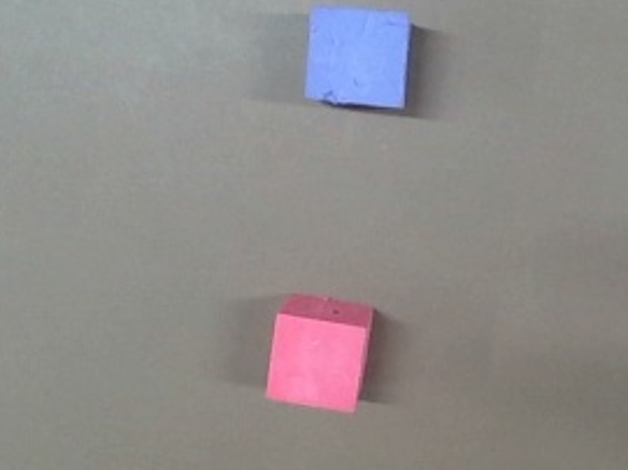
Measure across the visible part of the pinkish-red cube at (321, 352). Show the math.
Physical size ≈ 6.1 cm
Edges: (274, 345), (366, 359)
Size in the image = sqrt((366 - 274)^2 + (359 - 345)^2) = 93 px
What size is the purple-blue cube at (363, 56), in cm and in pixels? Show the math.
Physical size ≈ 6.2 cm
Edges: (309, 52), (409, 61)
Size in the image = sqrt((409 - 309)^2 + (61 - 52)^2) = 100 px
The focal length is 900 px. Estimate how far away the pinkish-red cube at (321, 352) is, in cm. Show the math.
Distance = focal length * physical size / size in the image = 900 * 6.1 / 93 = 59.0 cm
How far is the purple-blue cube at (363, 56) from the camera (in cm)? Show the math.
Distance = focal length * physical size / size in the image = 900 * 6.2 / 100 = 55.8 cm
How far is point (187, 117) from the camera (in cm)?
62.9
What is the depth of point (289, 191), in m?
0.634
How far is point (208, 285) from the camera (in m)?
0.644
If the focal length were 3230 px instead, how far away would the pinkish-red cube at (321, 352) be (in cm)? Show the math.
Distance = focal length * physical size / size in the image = 3230 * 6.1 / 93 = 211.9 cm
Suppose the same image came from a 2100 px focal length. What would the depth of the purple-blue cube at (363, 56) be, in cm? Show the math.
Distance = focal length * physical size / size in the image = 2100 * 6.2 / 100 = 130.2 cm
